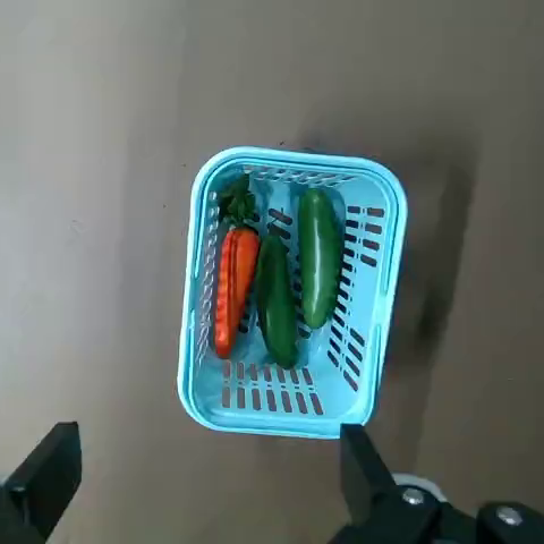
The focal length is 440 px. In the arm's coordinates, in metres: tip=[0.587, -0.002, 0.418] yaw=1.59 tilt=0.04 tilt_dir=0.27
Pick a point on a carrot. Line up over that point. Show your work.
Carrot: at (239, 252)
Spot straight below the gripper: (227, 270)
Gap right in the picture ≈ 0.014 m
Gap up in the picture ≈ 0.022 m
Picture right, in the arm's axes = (cos(yaw), sin(yaw)) = (cos(1.59), sin(1.59)) = (-0.019, 1.000)
Picture up, in the arm's axes = (-sin(yaw), cos(yaw)) = (-1.000, -0.019)
Move = gap right · picture right + gap up · picture up = 0.014 · (-0.019, 1.000) + 0.022 · (-1.000, -0.019) = (-0.022, 0.014) m
Target = tip + move = (0.587, -0.002) + (-0.022, 0.014) = (0.565, 0.012) m
Length of the move = √((-0.022)² + 0.014²) = 0.026 m
Lined up already (within 0.02 m)? 0.026 ≥ 0.02, so no
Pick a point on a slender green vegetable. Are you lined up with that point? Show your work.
Slender green vegetable: at (320, 237)
Spot straight below the gripper: (227, 270)
Gap right in the picture ≈ 0.110 m
Gap up in the picture ≈ 0.038 m
Picture right, in the arm's axes = (cos(yaw), sin(yaw)) = (cos(1.59), sin(1.59)) = (-0.019, 1.000)
Picture up, in the arm's axes = (-sin(yaw), cos(yaw)) = (-1.000, -0.019)
Move = gap right · picture right + gap up · picture up = 0.110 · (-0.019, 1.000) + 0.038 · (-1.000, -0.019) = (-0.040, 0.109) m
Target = tip + move = (0.587, -0.002) + (-0.040, 0.109) = (0.547, 0.107) m
Length of the move = √((-0.040)² + 0.109²) = 0.116 m
Lined up (within 0.02 m)? 0.116 ≥ 0.02, so no
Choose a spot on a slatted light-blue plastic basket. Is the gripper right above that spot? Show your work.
Slatted light-blue plastic basket: at (241, 393)
Spot straight below the gripper: (227, 270)
Gap right in the picture ≈ 0.015 m
Gap up in the picture ≈ -0.129 m
Picture right, in the arm's axes = (cos(yaw), sin(yaw)) = (cos(1.59), sin(1.59)) = (-0.019, 1.000)
Picture up, in the arm's axes = (-sin(yaw), cos(yaw)) = (-1.000, -0.019)
Move = gap right · picture right + gap up · picture up = 0.015 · (-0.019, 1.000) + (-0.129) · (-1.000, -0.019) = (0.129, 0.017) m
Target = tip + move = (0.587, -0.002) + (0.129, 0.017) = (0.716, 0.015) m
Length of the move = √(0.129² + 0.017²) = 0.130 m
Lined up (within 0.02 m)? 0.130 ≥ 0.02, so no
